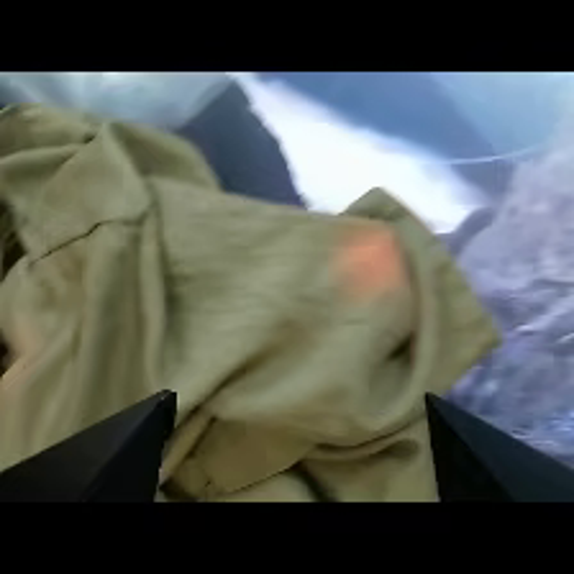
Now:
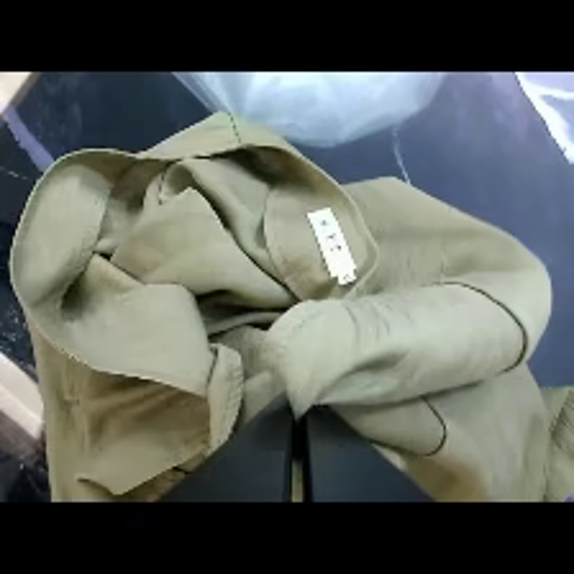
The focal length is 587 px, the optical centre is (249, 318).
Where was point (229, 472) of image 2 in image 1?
on the gripper
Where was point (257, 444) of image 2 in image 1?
on the gripper
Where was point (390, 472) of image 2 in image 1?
on the gripper
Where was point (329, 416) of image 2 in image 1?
on the gripper
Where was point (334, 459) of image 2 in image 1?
on the gripper
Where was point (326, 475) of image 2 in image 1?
on the gripper
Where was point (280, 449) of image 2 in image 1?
on the gripper
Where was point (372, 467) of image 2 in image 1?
on the gripper
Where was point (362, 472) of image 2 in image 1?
on the gripper
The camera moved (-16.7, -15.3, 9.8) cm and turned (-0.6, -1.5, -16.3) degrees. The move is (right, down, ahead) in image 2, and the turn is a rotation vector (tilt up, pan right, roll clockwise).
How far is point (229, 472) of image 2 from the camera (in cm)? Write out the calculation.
In image 1: it moves with the camera, so can't triangulate
Estimated depth ≈ 11.3 cm
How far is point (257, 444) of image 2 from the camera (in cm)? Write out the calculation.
In image 1: it moves with the camera, so can't triangulate
Estimated depth ≈ 12.6 cm
